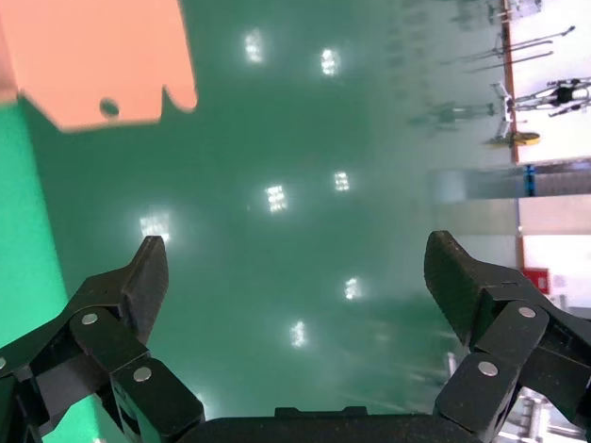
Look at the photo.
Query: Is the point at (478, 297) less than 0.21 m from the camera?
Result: Yes
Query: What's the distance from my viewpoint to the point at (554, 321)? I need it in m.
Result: The point at (554, 321) is at a depth of 0.105 m.
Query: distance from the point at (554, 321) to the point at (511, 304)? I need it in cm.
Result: The point at (554, 321) and the point at (511, 304) sit about 1.1 cm from each other.
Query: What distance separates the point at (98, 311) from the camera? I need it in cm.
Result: Relative to the camera, the point at (98, 311) sits at a depth of 9.9 cm.
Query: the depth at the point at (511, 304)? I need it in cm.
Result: The z-distance from the camera to the point at (511, 304) is 10.5 cm.
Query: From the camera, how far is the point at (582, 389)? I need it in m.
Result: In camera coordinates, the point at (582, 389) has a depth of 0.097 m.
